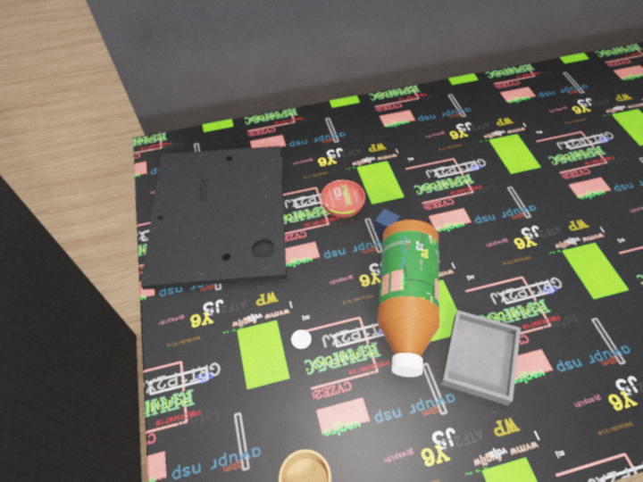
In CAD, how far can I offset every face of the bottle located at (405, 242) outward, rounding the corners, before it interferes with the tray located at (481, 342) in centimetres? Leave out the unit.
2
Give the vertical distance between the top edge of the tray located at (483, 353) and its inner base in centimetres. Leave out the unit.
1
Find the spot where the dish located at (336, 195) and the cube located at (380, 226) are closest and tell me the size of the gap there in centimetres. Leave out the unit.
3
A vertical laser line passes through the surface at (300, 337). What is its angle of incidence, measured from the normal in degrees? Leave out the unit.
0
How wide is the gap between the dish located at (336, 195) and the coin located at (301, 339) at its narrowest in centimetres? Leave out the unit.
16
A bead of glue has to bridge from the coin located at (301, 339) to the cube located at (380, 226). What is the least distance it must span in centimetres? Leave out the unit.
16
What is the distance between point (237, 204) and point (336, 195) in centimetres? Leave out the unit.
13
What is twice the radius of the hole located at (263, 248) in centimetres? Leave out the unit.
3
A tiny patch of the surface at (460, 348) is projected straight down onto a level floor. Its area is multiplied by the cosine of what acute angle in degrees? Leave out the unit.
0
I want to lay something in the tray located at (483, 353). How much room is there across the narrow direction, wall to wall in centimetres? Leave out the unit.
6
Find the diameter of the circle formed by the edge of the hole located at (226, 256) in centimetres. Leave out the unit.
1
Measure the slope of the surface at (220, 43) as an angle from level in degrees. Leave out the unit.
90
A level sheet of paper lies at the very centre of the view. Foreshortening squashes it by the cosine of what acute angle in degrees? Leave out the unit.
35
